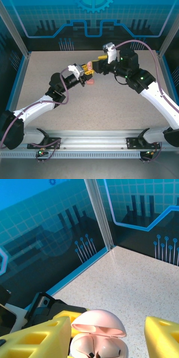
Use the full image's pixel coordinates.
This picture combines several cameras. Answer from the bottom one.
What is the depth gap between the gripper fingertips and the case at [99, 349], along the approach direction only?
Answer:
1.3 centimetres
